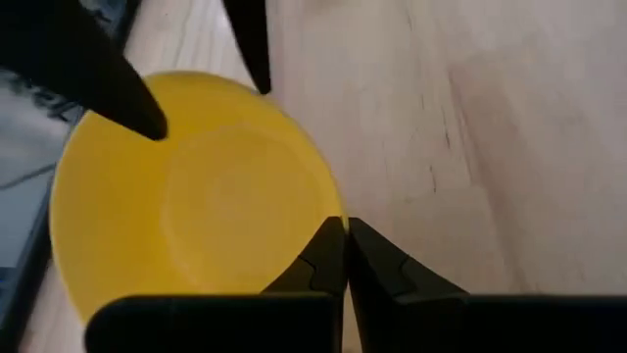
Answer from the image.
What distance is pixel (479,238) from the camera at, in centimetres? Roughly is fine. Measured from the camera, pixel (479,238) is 14 cm away.
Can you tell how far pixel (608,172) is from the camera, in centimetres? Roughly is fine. Pixel (608,172) sits 13 cm from the camera.
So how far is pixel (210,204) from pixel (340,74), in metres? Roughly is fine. The actual distance between pixel (210,204) and pixel (340,74) is close to 0.14 m.
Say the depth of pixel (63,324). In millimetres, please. Seen from the camera, pixel (63,324) lies at a depth of 264 mm.
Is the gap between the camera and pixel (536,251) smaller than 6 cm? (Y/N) N
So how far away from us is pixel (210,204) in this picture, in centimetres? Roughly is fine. From where the picture was taken, pixel (210,204) is about 14 cm away.
